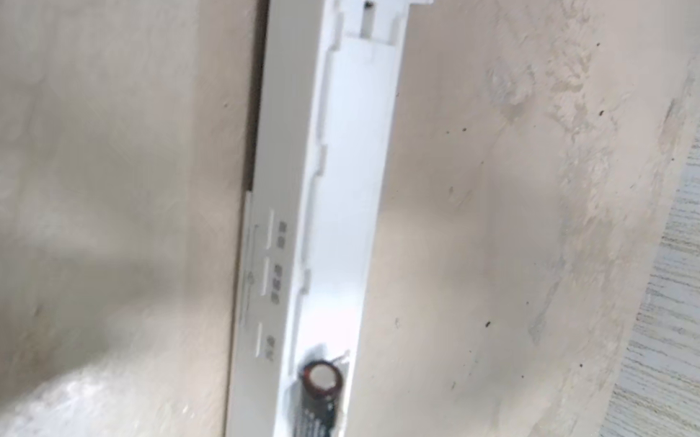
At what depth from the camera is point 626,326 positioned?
558 mm

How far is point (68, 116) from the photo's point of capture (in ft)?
0.275

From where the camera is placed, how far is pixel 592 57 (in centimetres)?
29.1

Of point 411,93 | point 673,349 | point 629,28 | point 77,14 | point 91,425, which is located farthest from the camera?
point 673,349

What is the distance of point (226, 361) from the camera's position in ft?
0.425

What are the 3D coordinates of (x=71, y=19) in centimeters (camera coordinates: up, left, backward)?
(3.4, 5.1, -8.0)

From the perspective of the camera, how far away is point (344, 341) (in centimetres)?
13.2

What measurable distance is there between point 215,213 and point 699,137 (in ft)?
2.105

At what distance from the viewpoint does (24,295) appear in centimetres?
8.4

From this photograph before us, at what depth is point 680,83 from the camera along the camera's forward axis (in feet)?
1.525

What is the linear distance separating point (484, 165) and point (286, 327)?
137 mm

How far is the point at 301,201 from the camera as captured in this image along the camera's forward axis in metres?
0.106

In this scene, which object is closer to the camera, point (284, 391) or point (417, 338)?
point (284, 391)

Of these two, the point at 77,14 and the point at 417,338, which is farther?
the point at 417,338

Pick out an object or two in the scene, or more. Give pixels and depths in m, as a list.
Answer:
- dark battery [319,415]: 0.123 m
- opened remote control [344,155]: 0.111 m

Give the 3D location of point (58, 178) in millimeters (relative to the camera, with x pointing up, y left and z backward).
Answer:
(7, 56, -85)

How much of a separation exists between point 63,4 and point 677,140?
565 millimetres

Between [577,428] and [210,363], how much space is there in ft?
1.562
